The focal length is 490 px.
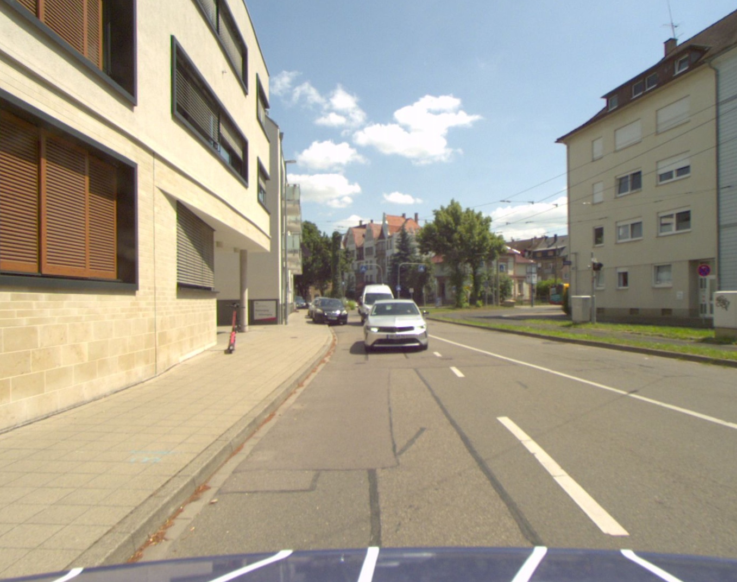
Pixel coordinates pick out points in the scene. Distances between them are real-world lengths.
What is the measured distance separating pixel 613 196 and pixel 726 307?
65.1 ft

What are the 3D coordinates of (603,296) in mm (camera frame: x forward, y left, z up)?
(33640, -16069, -441)

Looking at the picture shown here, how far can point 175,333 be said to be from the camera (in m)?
10.1

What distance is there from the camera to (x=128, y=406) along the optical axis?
23.5 ft

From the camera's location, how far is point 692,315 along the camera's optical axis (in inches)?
1055

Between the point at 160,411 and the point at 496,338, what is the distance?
1489cm

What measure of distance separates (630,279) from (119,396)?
3127 cm

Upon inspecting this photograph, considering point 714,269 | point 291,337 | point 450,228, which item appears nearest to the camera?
point 291,337

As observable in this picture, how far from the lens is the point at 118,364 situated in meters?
7.50

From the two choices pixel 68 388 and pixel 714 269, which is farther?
pixel 714 269

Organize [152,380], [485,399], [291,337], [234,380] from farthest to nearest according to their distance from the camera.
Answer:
[291,337] > [234,380] > [152,380] > [485,399]

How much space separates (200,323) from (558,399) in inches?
339

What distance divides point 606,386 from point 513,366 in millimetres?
2962

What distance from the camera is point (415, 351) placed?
14938 millimetres

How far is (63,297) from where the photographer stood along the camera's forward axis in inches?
244

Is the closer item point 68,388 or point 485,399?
point 68,388

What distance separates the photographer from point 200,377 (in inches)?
374

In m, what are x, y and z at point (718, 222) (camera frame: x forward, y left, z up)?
(25.13, -17.89, 3.43)

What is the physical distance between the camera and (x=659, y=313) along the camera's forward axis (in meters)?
28.8

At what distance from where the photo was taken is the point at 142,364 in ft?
27.0

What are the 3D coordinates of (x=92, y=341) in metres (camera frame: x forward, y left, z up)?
(6.89, 3.83, -0.71)

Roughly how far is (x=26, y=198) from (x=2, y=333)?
171 centimetres
